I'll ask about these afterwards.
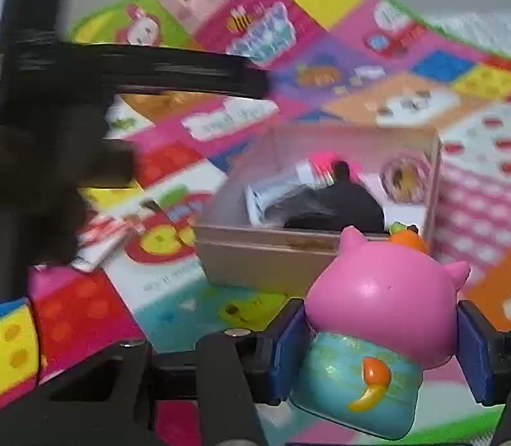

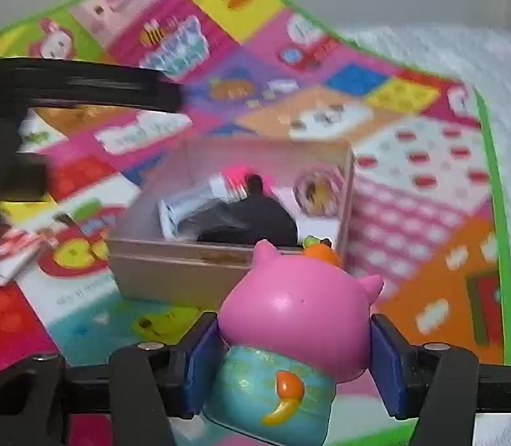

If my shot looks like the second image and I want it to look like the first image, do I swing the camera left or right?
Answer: left
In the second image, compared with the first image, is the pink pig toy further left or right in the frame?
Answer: left
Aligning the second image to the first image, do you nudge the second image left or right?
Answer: right
